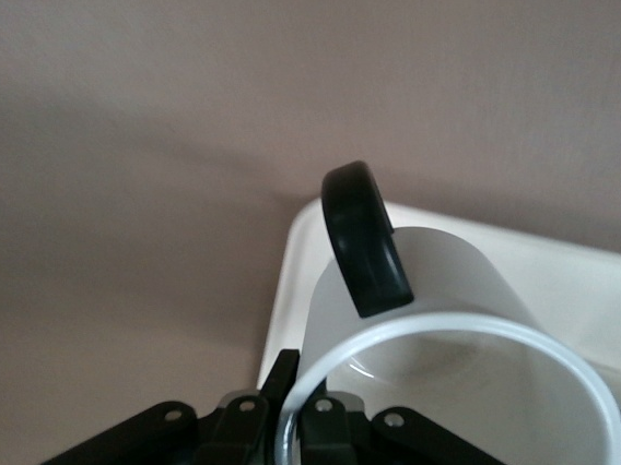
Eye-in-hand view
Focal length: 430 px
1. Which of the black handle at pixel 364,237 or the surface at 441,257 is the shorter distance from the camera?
the black handle at pixel 364,237
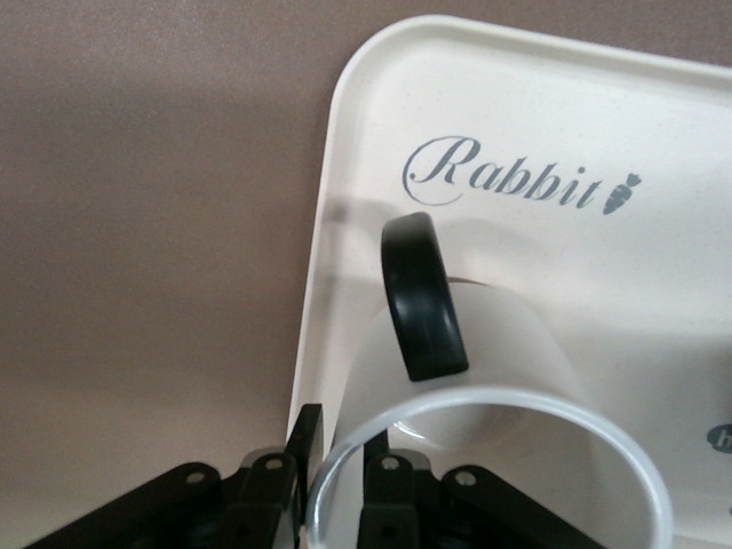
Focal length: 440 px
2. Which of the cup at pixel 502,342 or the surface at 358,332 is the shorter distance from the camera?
the cup at pixel 502,342
